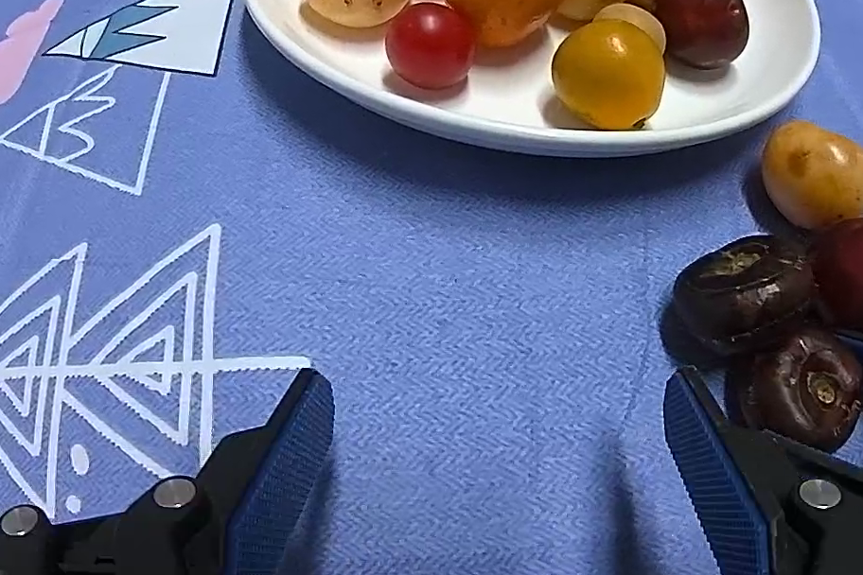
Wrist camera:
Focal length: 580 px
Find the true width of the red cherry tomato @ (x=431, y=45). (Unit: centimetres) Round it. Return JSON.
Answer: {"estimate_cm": 3}
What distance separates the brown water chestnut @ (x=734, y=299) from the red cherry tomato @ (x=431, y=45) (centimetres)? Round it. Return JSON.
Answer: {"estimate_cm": 12}
